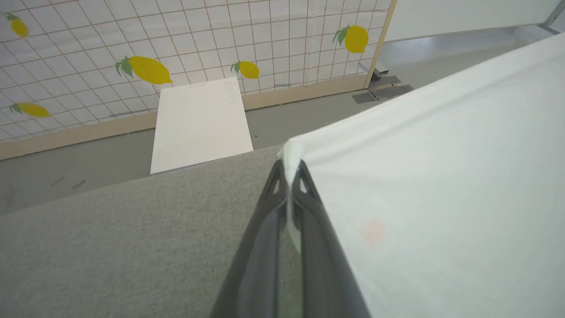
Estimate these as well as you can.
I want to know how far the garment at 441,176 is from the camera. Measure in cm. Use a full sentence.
Relative to the camera, the garment at 441,176 sits at a depth of 18.6cm.
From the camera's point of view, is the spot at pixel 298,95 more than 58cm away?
Yes.
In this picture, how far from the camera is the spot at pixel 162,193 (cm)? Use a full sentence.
Along the camera's viewing axis, the spot at pixel 162,193 is 19.2cm out.
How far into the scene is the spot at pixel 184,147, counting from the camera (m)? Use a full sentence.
Along the camera's viewing axis, the spot at pixel 184,147 is 0.504m out.
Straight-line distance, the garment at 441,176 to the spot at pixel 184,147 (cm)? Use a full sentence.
The segment joining the garment at 441,176 and the spot at pixel 184,147 has a length of 48.6cm.
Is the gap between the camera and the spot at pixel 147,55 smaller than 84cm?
Yes.
